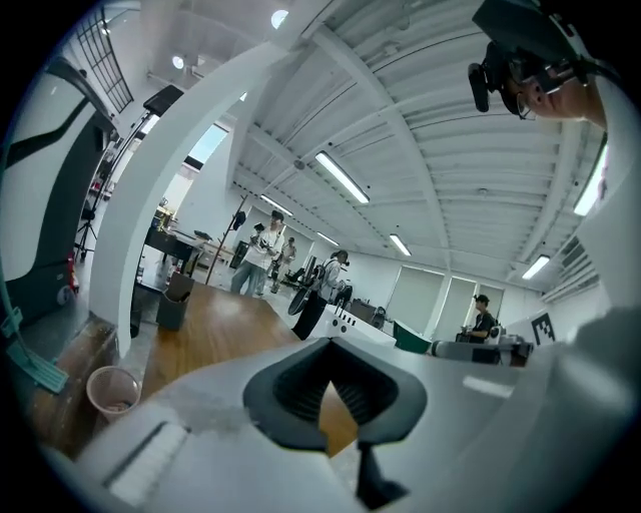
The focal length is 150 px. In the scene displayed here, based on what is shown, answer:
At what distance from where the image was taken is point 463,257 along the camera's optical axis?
296.1 cm

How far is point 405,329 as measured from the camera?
355.7 cm

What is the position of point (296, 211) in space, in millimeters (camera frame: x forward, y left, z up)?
(4630, 864, 1509)

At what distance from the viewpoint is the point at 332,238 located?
17.305 ft

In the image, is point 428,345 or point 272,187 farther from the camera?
point 272,187

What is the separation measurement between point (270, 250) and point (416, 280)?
415.3 cm

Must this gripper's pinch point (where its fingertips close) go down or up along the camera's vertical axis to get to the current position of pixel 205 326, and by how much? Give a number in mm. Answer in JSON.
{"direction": "down", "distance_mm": 190}

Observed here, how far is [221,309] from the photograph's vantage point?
2.030ft

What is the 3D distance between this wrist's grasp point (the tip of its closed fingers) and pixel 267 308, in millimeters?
930

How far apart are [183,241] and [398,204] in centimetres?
318.8

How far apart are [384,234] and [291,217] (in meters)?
2.891

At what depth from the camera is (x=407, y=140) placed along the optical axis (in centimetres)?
124.2

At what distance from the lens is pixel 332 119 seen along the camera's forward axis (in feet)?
4.968

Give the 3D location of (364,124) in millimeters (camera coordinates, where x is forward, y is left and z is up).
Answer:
(1416, -475, 1608)

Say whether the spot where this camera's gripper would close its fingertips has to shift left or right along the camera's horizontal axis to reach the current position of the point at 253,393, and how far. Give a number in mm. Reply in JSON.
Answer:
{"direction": "left", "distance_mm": 42}

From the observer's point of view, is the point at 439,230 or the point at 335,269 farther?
the point at 439,230

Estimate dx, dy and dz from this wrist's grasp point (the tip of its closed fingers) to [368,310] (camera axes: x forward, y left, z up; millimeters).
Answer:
(4202, -1310, -1477)

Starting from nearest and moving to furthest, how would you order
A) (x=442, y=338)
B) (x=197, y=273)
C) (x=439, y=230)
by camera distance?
1. (x=439, y=230)
2. (x=197, y=273)
3. (x=442, y=338)

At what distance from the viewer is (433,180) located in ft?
5.651

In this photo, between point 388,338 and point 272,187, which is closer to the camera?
point 388,338

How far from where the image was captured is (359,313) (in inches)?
176.29

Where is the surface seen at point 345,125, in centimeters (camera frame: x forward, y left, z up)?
(154.4, -26.5, 170.6)

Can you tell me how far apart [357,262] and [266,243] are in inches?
146.02

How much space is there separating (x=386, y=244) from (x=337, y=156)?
288.6cm

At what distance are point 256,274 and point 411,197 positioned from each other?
281.1 cm

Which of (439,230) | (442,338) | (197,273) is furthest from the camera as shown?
(442,338)

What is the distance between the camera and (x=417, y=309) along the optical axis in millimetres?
3890
